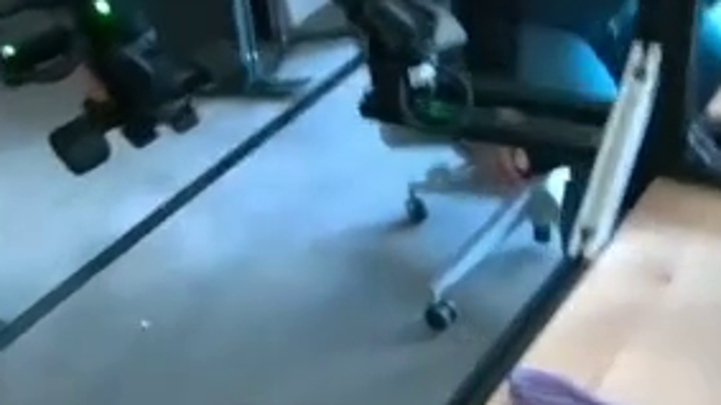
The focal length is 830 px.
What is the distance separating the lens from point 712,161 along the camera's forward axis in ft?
2.112

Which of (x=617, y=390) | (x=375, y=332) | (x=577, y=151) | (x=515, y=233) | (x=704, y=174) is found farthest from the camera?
(x=515, y=233)

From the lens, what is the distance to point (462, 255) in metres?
1.971

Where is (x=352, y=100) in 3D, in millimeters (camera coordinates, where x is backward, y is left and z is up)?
(-2700, 30, 318)

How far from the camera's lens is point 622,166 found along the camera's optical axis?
2.011 ft

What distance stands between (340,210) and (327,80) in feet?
2.692

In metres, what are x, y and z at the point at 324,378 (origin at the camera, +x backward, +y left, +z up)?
(-1.727, 0.077, -0.375)

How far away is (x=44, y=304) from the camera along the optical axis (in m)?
2.071

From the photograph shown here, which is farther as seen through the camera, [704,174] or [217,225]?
[217,225]

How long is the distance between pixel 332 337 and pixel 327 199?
0.557 meters

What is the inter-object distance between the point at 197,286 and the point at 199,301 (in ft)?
0.209

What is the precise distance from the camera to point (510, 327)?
0.557 m

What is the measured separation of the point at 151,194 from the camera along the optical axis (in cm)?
247.9

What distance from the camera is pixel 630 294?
0.565m

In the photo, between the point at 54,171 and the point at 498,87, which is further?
the point at 54,171

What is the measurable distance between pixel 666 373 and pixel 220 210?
6.344 feet

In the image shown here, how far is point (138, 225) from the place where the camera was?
2324 millimetres

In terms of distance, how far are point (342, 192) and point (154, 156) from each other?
0.731 meters

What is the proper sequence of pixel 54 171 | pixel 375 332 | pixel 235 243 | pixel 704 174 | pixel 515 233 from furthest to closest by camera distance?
pixel 54 171
pixel 235 243
pixel 515 233
pixel 375 332
pixel 704 174

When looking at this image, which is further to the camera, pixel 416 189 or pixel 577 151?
pixel 416 189

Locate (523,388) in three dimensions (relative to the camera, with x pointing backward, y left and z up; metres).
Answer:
(-0.500, -0.099, -0.114)

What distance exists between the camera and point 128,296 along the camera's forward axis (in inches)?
81.60

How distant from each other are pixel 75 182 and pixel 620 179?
90.52 inches
